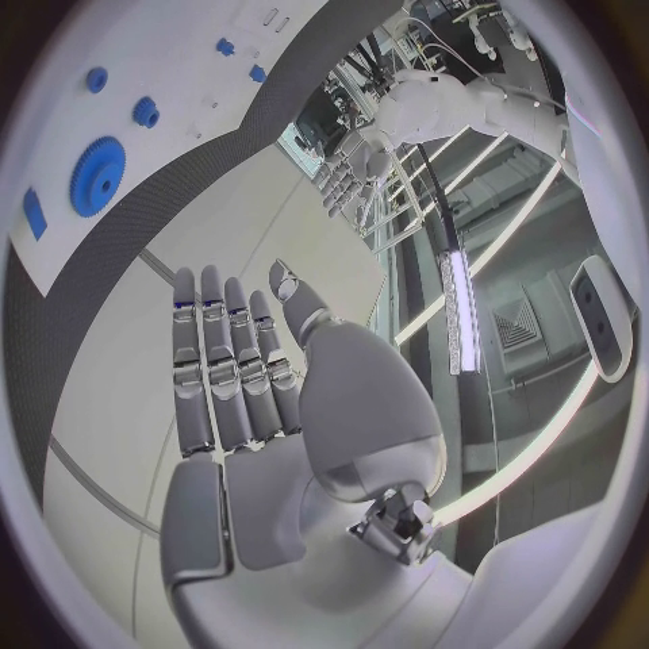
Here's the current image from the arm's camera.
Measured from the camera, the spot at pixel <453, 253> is 562 mm away.
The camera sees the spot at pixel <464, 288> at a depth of 527 mm.
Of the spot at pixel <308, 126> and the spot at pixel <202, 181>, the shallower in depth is the spot at pixel <202, 181>.
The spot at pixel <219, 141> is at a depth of 261 mm.
